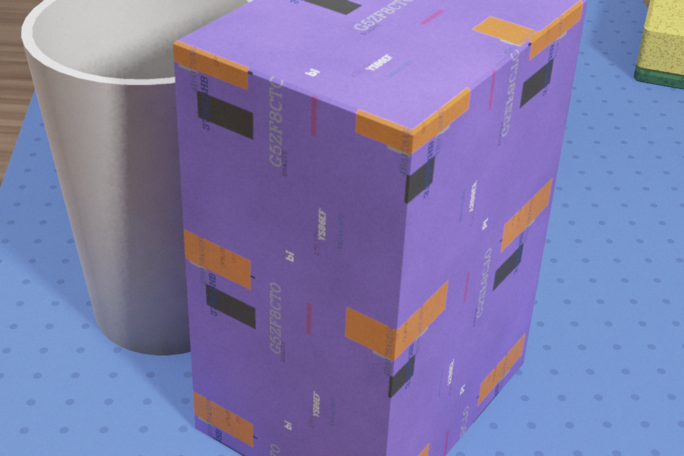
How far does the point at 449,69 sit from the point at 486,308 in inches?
3.36

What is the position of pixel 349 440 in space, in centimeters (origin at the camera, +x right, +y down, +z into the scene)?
(0.2, 5.7, 30.1)

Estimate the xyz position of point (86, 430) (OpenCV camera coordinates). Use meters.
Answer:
(-0.078, 0.062, 0.342)

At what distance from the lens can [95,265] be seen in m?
0.352

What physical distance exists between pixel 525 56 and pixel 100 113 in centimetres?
11.5

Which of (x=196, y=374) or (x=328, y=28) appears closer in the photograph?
(x=328, y=28)

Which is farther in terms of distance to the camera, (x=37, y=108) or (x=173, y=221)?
(x=37, y=108)

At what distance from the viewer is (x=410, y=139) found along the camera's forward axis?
0.238 metres

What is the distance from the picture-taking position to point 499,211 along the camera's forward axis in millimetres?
298

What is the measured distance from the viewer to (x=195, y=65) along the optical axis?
266mm

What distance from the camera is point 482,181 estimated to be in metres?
0.280

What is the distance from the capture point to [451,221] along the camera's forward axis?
0.273 metres

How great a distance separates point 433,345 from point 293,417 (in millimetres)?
46

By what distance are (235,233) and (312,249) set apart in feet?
0.081

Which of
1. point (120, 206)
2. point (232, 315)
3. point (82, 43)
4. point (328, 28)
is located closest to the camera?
point (328, 28)

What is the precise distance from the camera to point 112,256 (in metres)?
0.343

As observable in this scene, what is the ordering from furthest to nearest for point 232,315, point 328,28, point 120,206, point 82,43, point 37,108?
point 37,108 → point 82,43 → point 120,206 → point 232,315 → point 328,28

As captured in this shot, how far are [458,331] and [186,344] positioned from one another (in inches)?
4.09

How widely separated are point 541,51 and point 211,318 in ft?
0.374

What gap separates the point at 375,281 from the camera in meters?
0.265

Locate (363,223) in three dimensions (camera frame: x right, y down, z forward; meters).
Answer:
(0.005, -0.001, 0.258)

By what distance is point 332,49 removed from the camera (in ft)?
0.872

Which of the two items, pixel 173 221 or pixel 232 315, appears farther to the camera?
pixel 173 221
